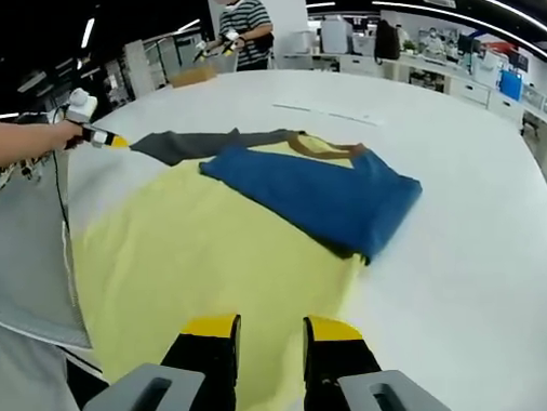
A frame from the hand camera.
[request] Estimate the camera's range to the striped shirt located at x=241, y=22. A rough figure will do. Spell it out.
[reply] one thousand two hundred fifty millimetres
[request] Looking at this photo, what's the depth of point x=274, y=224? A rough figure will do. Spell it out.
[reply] two hundred thirty-nine millimetres
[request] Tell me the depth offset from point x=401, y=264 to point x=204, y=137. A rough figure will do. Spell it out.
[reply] two hundred sixty-nine millimetres
